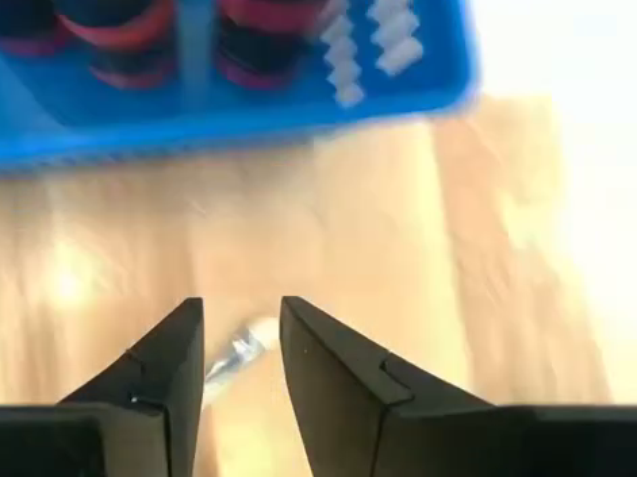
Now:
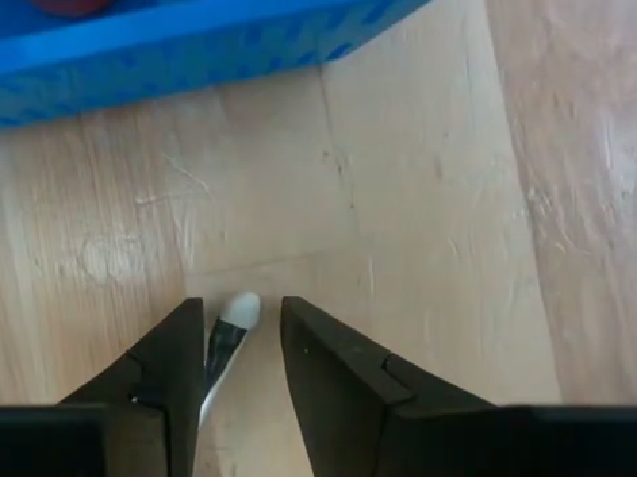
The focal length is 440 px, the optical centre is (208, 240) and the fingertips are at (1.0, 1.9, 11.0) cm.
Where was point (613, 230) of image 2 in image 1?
[511, 275]
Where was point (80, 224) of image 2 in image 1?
[114, 247]
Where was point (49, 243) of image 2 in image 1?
[87, 260]
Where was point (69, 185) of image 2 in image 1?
[108, 216]
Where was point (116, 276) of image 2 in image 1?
[140, 288]
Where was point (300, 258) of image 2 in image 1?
[285, 281]
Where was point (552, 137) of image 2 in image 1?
[473, 211]
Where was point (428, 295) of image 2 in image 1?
[381, 317]
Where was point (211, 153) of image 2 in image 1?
[224, 200]
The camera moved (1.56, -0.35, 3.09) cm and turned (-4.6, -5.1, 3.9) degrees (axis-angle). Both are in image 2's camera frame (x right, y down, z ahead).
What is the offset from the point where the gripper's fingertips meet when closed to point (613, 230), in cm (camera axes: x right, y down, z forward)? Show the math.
In image 1: (511, 275)
Lens distortion: small
Without the rotation = (511, 275) rotated by (4.6, 5.1, -3.9) degrees = (573, 217)
Disparity in x = 573 - 613 = -40 px
Pixels from centre = 573 - 208 = 365 px
Depth = (focal length * move right - pixels from centre * move ahead) / disparity = (440 * 1.56 - 365 * 3.09) / (-40) = (686.4 - 1127.85) / (-40) = -441.45 / (-40) = 11.0 cm
Right of the camera: about 10.3 cm
Down from the camera: about -0.3 cm
Offset = (right, down, depth) - fingertips = (10.3, -0.3, 11.0) - (1.0, 1.9, 11.0) = (9.3, -2.2, 0.0) cm
Between the fingers? no
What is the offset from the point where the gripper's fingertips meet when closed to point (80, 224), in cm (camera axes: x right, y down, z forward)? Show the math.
In image 1: (114, 247)
Lens distortion: small
Without the rotation = (114, 247) rotated by (4.6, 5.1, -3.9) degrees = (154, 217)
Disparity in x = 154 - 80 = 74 px
Pixels from centre = 154 - 208 = -54 px
Depth = (focal length * move right - pixels from centre * move ahead) / disparity = (440 * 1.56 - (-54) * 3.09) / 74 = (686.4 - (-166.86)) / 74 = 853.26 / 74 = 11.5 cm
Right of the camera = (x - centre x) * depth / focal length = (80 - 208) * 11.5 / 440 = -3.3 cm
Down from the camera = (y - centre y) * depth / focal length = (224 - 240) * 11.5 / 440 = -0.4 cm
Offset = (right, down, depth) - fingertips = (-3.3, -0.4, 11.5) - (1.0, 1.9, 11.0) = (-4.3, -2.3, 0.5) cm
Between the fingers? no
